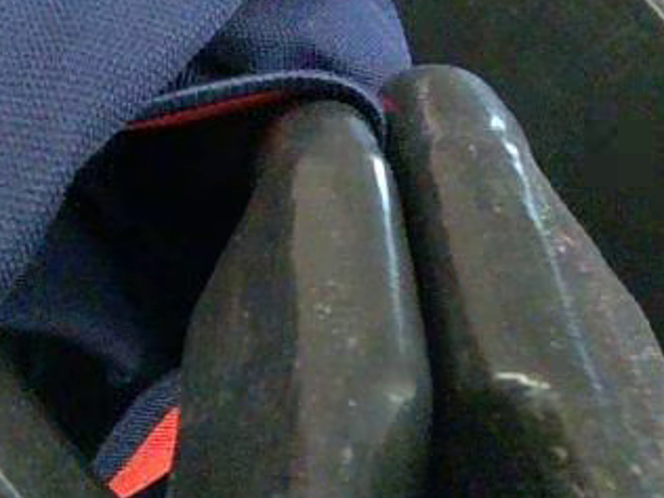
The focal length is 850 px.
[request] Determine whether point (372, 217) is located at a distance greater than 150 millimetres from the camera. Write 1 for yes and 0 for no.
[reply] 0
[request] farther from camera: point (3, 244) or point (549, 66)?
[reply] point (549, 66)
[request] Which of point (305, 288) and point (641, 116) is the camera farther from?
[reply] point (641, 116)
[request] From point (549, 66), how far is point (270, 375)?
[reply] ~324 millimetres
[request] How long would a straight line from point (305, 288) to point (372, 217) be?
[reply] ~9 millimetres
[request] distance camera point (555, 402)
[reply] ~59 millimetres
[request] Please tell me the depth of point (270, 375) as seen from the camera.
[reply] ~58 millimetres
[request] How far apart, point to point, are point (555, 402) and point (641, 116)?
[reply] ~319 millimetres
